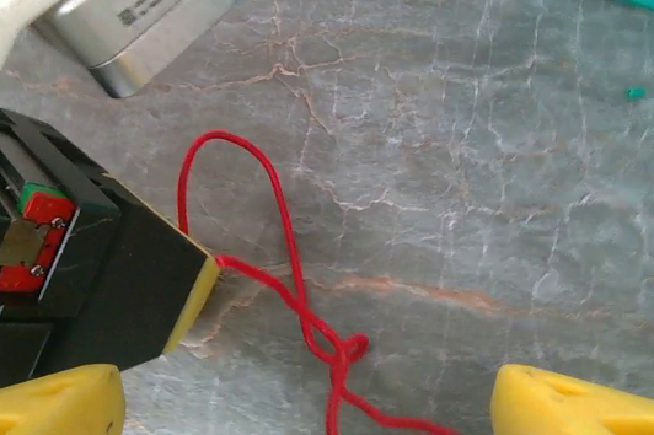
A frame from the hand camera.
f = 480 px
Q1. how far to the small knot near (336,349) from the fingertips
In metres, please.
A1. 0.073 metres

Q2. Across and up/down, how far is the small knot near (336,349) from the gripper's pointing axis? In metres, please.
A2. 0.010 metres to the right, then 0.043 metres down

